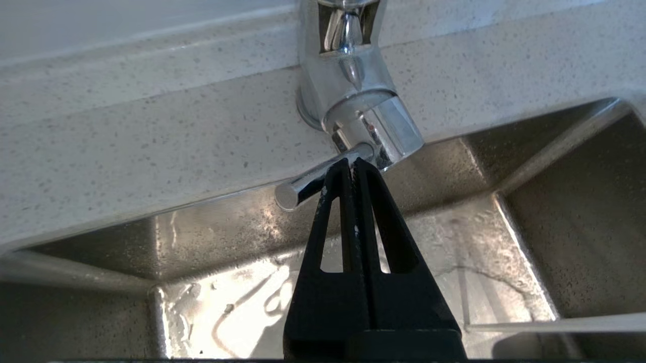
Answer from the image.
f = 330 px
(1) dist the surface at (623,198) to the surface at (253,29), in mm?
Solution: Roughly 371 mm.
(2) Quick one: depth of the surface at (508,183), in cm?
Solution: Roughly 43.6 cm.
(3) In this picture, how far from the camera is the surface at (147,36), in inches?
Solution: Roughly 10.3 in.
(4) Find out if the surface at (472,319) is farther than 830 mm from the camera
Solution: No.
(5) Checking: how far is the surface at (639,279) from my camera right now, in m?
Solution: Roughly 0.295 m.
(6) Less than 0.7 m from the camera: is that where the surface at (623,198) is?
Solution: Yes.
